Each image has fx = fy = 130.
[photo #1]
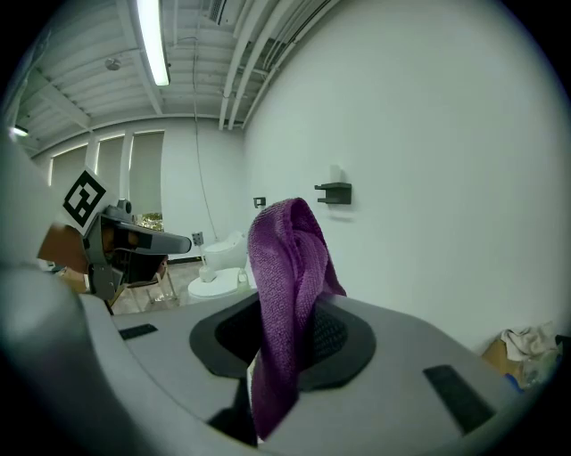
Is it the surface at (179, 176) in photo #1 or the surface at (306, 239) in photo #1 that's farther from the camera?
surface at (179, 176) in photo #1
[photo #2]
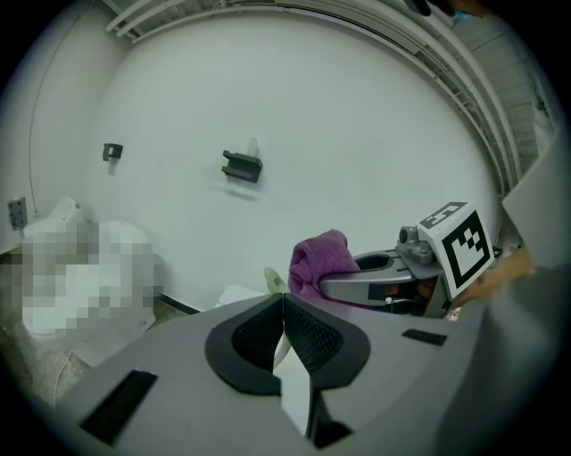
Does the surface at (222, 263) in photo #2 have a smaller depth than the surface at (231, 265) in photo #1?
Yep
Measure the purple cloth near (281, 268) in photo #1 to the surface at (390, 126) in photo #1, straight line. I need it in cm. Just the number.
58.8
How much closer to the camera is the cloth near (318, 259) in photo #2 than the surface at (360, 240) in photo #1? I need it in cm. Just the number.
38.1
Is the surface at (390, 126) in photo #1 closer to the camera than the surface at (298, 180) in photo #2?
Yep
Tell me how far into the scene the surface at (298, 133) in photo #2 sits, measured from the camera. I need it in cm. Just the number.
52.0
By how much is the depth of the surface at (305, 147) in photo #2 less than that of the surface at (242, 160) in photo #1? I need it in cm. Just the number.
161.2
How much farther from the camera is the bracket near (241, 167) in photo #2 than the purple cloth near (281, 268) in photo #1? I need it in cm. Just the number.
44.1
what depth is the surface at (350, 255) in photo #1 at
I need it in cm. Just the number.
58.8
